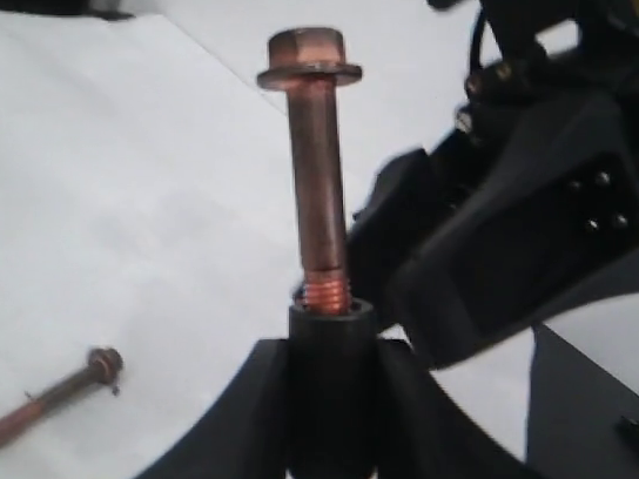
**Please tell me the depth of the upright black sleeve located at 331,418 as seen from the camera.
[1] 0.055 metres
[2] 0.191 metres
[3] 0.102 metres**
3

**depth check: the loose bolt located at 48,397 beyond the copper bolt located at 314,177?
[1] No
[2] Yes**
2

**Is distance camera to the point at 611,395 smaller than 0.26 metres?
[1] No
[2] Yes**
1

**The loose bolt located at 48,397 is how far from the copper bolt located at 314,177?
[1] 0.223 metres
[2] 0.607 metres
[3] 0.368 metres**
1

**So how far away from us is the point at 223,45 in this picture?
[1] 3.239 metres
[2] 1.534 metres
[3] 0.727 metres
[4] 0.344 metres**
3

